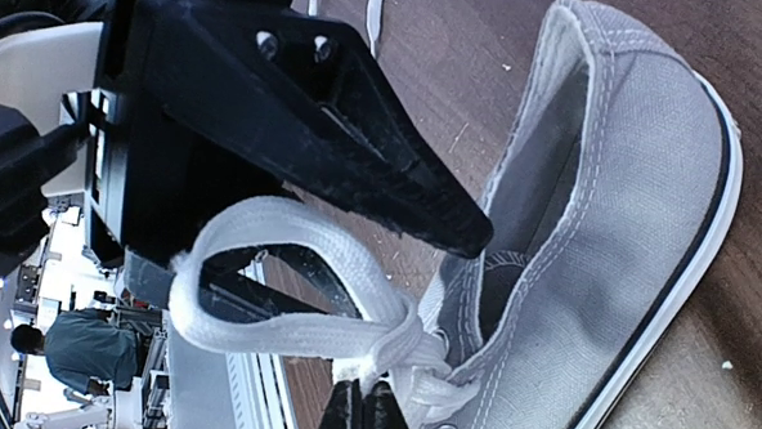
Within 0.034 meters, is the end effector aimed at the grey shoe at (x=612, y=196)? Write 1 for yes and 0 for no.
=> 0
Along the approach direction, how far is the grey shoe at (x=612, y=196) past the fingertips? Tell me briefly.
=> The gripper's remaining advance to be level with the grey shoe at (x=612, y=196) is 0.025 meters.
